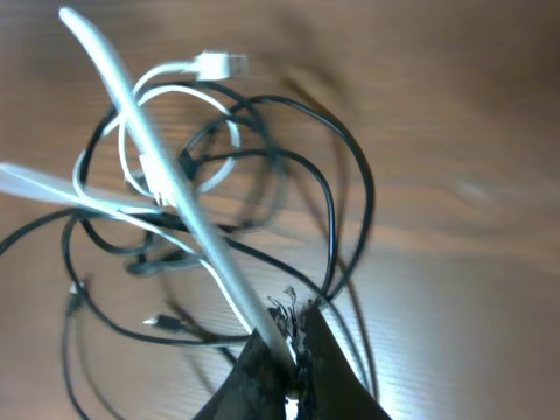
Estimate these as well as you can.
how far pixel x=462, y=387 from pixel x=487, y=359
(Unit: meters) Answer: 0.024 m
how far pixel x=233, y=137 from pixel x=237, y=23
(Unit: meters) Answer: 0.089 m
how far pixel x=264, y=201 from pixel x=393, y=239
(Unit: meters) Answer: 0.099 m
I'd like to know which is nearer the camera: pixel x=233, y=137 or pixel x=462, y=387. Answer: pixel x=462, y=387
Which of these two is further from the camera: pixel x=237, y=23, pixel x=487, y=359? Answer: pixel x=237, y=23
